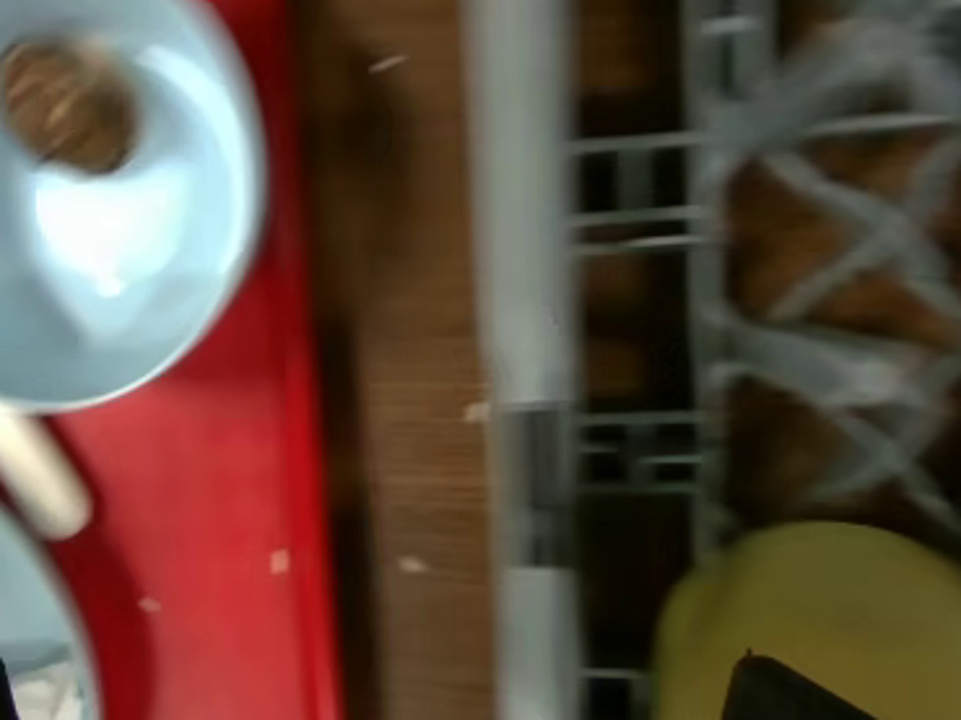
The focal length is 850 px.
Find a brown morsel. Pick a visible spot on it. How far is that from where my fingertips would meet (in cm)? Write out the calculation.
Where the fingertips would meet: pixel (358, 695), depth ≈ 9.5 cm
Brown morsel: pixel (63, 102), depth ≈ 22.5 cm
Ahead = object depth − fingertip depth = 22.5 − 9.5 = 13.0 cm
Right of the fingertips ≈ -7.9 cm
Down from the fingertips ≈ -11.1 cm
Distance = √(ahead² + right² + down²) = √(13.0² + (-7.9)² + (-11.1)²) = 18.8 cm
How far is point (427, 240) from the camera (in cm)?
24.3
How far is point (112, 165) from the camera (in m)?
0.24
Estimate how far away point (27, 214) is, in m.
0.26
